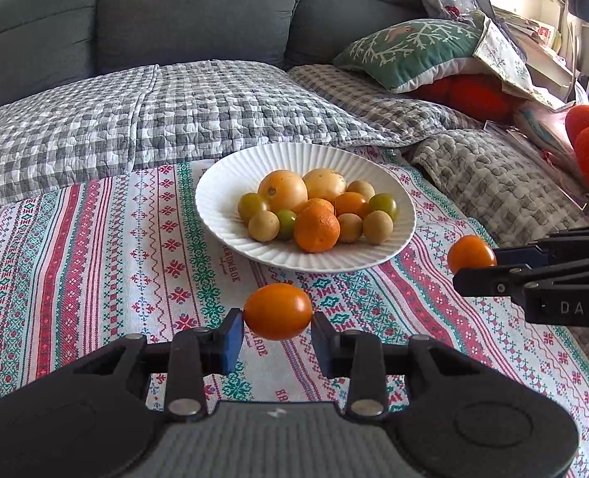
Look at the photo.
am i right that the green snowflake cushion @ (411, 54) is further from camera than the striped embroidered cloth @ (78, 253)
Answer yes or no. Yes.
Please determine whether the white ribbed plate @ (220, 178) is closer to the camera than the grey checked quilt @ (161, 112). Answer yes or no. Yes.
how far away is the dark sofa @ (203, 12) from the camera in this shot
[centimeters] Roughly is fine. 65 cm.
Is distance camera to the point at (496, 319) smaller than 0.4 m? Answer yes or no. Yes.
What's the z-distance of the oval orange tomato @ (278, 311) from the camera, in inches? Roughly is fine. 6 in.
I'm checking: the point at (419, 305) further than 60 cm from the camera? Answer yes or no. No.
